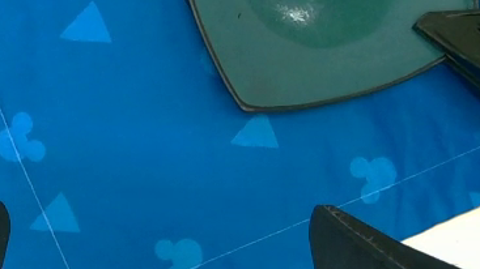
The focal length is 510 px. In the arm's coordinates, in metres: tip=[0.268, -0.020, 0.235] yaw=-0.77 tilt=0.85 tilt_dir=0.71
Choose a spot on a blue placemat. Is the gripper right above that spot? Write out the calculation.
Blue placemat: pixel (161, 201)
Spot straight below the gripper: (139, 166)
Error right in the picture ≈ 0.016 m
Error up in the picture ≈ -0.025 m
Picture right, in the arm's axes = (cos(yaw), sin(yaw)) = (cos(-0.77), sin(-0.77)) = (0.718, -0.696)
Picture up, in the arm's axes = (-sin(yaw), cos(yaw)) = (0.696, 0.718)
Move = error right × picture right + error up × picture up = 0.016 × (0.718, -0.696) + (-0.025) × (0.696, 0.718) = (-0.006, -0.029) m
Goal = tip + move = (0.268, -0.020) + (-0.006, -0.029) = (0.262, -0.049) m
Distance to move = √((-0.006)² + (-0.029)²) = 0.030 m
Lined up (within 0.02 m)? 0.030 ≥ 0.02, so no
